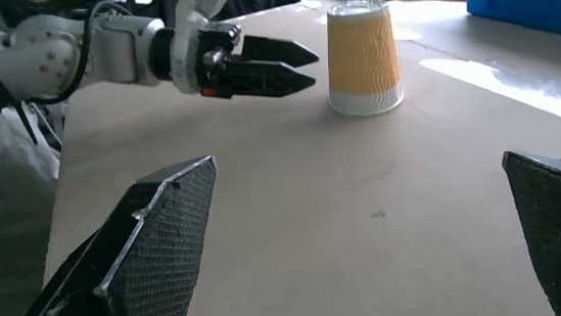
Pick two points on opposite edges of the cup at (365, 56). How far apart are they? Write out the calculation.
Real size ≈ 5.8 cm
Edges: (328, 58), (396, 56)
Size in pixels = √((396 − 328)² + (58 − 56)²) = 68 px
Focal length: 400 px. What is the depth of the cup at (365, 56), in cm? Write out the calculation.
Distance = focal length × real size / size in pixels = 400 × 5.8 / 68 = 34.1 cm
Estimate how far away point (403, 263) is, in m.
0.202
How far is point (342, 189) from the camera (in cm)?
26.0
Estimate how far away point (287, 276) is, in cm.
20.4
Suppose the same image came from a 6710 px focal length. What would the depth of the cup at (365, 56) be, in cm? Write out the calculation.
Distance = focal length × real size / size in pixels = 6710 × 5.8 / 68 = 572.3 cm
